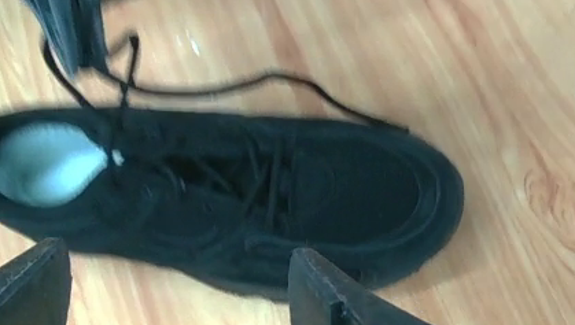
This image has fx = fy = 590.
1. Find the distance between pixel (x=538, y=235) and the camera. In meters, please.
0.332
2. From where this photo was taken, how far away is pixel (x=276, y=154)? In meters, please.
0.286
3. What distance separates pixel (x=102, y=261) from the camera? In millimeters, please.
378
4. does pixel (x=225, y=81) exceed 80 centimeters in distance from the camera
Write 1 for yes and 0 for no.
0
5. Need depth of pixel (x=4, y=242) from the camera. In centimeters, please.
39.5
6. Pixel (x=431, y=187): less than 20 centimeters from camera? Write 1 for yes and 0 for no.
0
